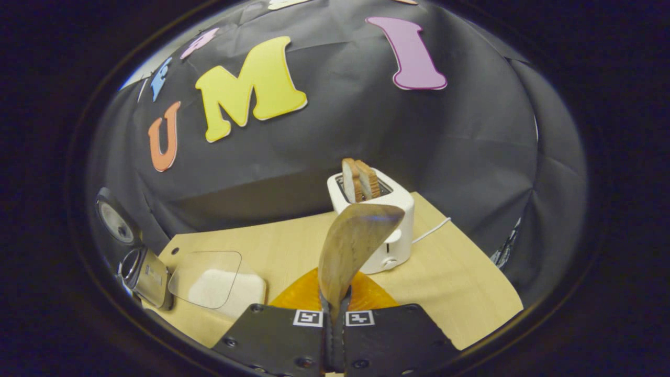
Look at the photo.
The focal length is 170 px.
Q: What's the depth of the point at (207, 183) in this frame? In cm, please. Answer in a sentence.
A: The range from the camera to the point at (207, 183) is 46.7 centimeters.
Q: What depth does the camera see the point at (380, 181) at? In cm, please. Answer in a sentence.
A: Measured from the camera, the point at (380, 181) is 29.5 centimeters away.
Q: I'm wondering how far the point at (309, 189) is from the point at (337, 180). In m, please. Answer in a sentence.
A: A straight line from the point at (337, 180) to the point at (309, 189) would be 0.110 meters long.
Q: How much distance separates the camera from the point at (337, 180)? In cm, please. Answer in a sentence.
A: From where the picture was taken, the point at (337, 180) is about 38.5 centimeters away.
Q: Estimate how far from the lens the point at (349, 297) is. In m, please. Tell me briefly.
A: The point at (349, 297) is at a depth of 0.091 meters.
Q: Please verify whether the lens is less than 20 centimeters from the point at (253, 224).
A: No
